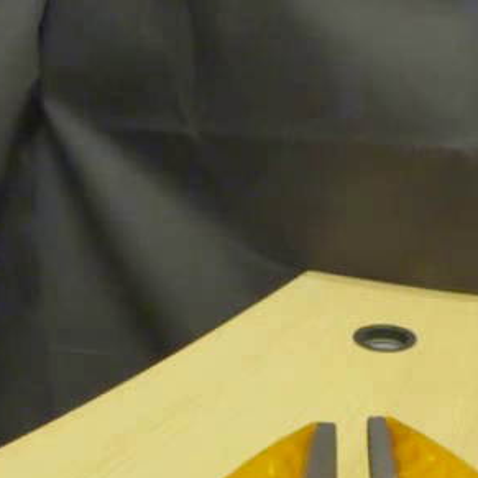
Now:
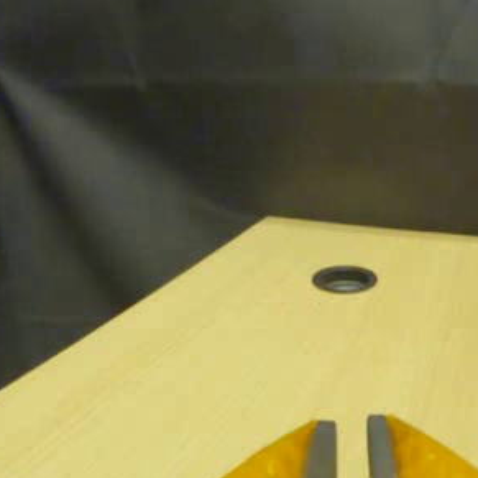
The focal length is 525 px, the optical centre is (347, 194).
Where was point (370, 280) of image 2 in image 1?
[409, 339]
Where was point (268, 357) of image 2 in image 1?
[308, 411]
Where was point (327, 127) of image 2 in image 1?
[374, 186]
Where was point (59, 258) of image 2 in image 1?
[99, 295]
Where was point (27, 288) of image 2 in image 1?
[60, 320]
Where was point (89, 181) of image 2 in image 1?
[133, 222]
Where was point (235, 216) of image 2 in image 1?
[279, 269]
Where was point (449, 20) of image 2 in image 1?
out of view
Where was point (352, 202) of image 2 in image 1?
[393, 261]
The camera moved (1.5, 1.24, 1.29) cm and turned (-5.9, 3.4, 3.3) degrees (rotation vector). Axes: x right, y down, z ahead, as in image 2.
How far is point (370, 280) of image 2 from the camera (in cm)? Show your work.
Same point in image 1: (409, 339)
Lens distortion: too large to triangulate
Depth by eye ~ 48.3 cm
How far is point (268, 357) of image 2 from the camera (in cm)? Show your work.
Same point in image 1: (308, 411)
Lens distortion: too large to triangulate
Depth by eye ~ 33.6 cm
